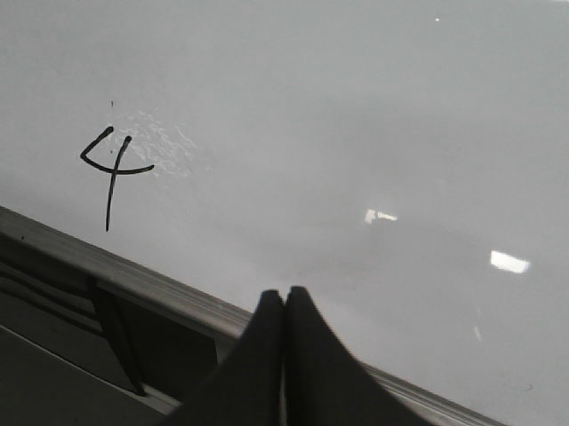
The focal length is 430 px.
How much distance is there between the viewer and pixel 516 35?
231 mm

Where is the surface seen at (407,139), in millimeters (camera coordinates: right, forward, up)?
(69, 251, 37)

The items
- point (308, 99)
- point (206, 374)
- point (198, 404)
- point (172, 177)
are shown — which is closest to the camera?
point (198, 404)

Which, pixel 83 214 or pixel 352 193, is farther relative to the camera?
pixel 83 214

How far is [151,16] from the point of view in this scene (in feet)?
0.974

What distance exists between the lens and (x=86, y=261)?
316 mm

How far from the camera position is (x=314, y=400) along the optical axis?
0.067m

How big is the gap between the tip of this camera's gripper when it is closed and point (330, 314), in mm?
159

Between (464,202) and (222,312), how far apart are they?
0.166 meters

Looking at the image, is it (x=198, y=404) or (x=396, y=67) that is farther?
(x=396, y=67)

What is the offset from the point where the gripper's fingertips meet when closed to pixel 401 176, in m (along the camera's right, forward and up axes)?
(0.065, 0.136, 0.048)

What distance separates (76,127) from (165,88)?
7.8 centimetres

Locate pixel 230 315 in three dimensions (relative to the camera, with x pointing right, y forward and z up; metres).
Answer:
(-0.038, 0.289, -0.074)

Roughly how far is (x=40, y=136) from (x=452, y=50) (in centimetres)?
29.2

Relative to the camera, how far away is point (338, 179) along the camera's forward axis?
0.866ft

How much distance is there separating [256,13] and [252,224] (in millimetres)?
133

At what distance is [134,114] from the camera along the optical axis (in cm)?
30.5

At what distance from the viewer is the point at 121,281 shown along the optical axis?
0.307 m

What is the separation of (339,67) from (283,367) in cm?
20.8

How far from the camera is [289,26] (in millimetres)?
267

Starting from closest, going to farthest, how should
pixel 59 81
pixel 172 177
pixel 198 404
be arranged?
pixel 198 404
pixel 172 177
pixel 59 81

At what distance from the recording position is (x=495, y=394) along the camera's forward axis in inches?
9.61

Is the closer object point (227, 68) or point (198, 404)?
point (198, 404)

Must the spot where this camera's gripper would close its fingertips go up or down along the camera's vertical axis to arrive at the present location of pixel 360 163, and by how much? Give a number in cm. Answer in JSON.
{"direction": "up", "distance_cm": 5.6}

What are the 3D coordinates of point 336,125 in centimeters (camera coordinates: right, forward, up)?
(2.9, 26.2, 4.7)

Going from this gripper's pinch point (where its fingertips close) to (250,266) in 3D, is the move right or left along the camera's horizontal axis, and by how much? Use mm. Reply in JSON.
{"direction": "left", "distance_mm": 25}

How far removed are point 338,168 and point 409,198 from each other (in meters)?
0.045
